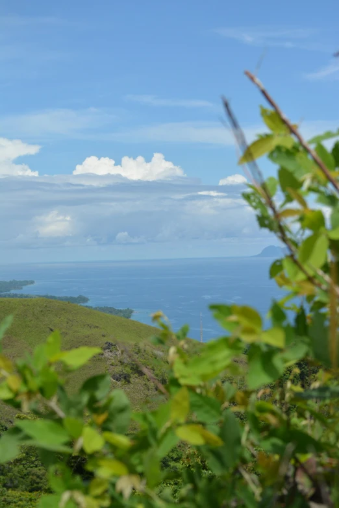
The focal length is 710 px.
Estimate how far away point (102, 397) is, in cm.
74.5
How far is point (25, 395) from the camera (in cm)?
74.4
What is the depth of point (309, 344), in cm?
74.4
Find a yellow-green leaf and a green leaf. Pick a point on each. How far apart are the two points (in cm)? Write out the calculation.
Yellow-green leaf: pixel (197, 435), depth: about 74.3 cm
Green leaf: pixel (208, 361), depth: about 74.4 cm
Offset across the image: about 7.8 cm
Depth offset = 74.4 - 74.3 = 0.1 cm
Distance = sqrt(offset across the image^2 + depth offset^2) = sqrt(7.8^2 + 0.1^2) = 7.8 cm
